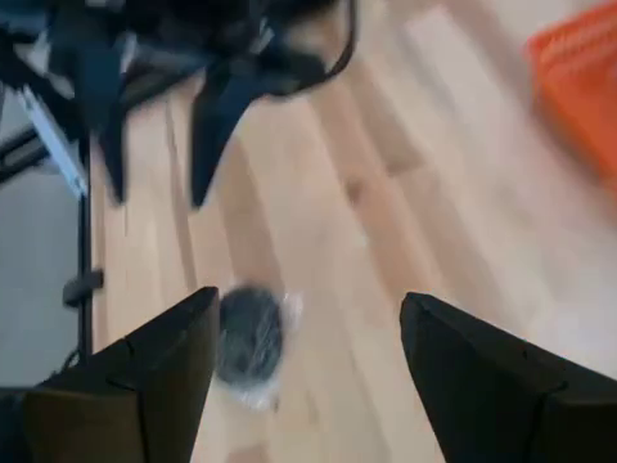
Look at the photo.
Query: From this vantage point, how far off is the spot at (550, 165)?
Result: 36.8 centimeters, roughly.
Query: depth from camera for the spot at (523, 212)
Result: 35.8 centimeters from the camera.
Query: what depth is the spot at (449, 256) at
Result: 36.2 centimeters or so.
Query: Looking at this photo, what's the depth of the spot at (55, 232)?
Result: Its depth is about 175.7 centimeters.
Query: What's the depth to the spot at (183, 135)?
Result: Maybe 53.3 centimeters.
